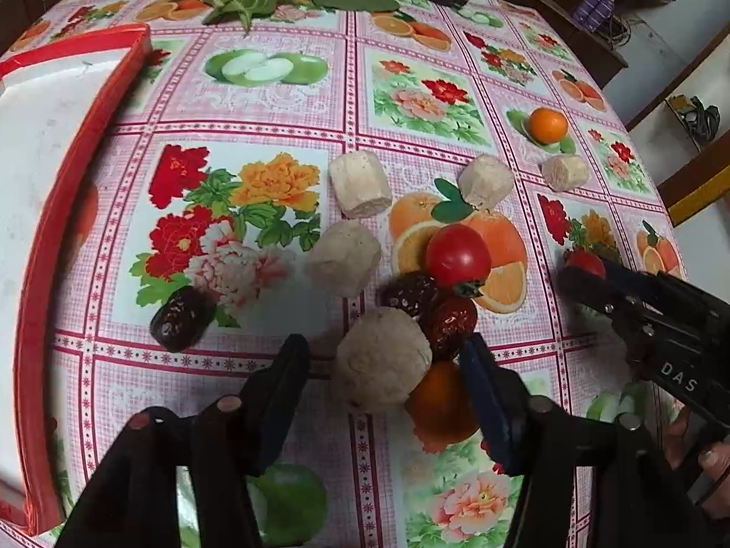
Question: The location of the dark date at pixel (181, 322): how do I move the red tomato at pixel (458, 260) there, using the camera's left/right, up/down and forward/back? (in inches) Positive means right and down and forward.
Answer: (-4.2, +0.9, -1.4)

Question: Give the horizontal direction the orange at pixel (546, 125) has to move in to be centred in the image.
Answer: left

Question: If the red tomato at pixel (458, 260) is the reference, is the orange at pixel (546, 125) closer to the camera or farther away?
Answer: farther

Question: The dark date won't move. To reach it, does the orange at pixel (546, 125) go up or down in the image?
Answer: down

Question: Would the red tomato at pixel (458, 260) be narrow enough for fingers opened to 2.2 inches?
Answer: yes

